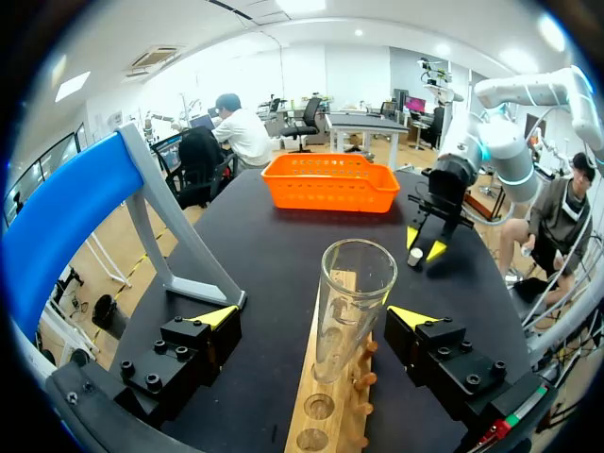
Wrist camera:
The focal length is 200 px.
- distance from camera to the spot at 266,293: 288 mm.
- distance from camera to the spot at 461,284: 266 mm.
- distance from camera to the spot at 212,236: 399 mm.
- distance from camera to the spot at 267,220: 430 mm.
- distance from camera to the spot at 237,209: 477 mm.
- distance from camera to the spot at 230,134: 1488 mm.
